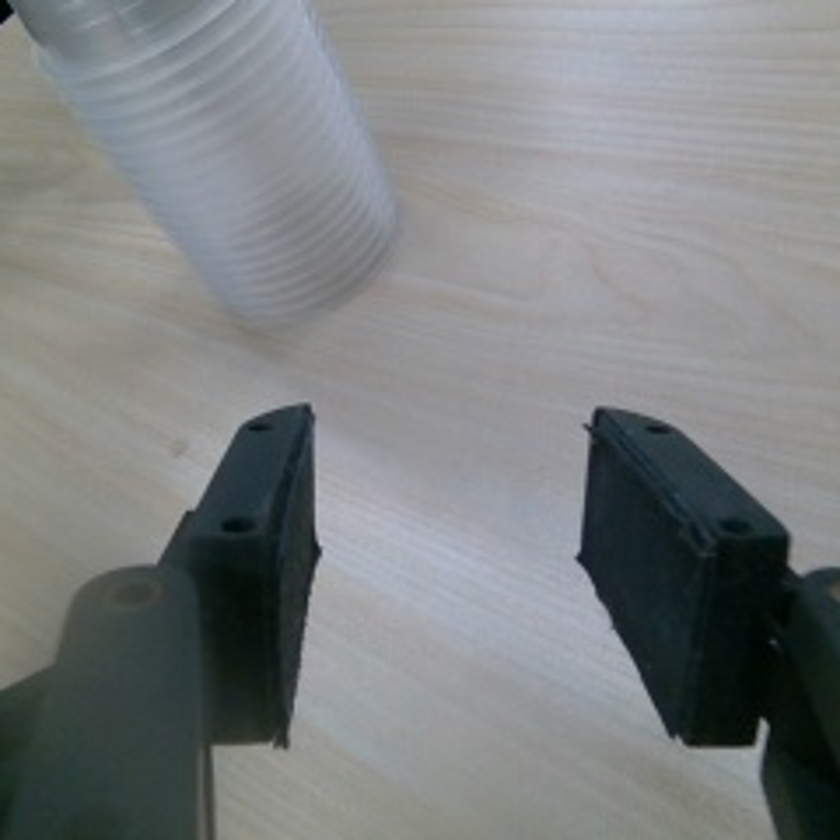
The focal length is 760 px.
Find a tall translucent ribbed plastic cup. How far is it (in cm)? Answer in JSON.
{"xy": [201, 89], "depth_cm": 18.1}
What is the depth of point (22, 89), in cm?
43.6
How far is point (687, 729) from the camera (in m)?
0.077
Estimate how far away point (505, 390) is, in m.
0.197
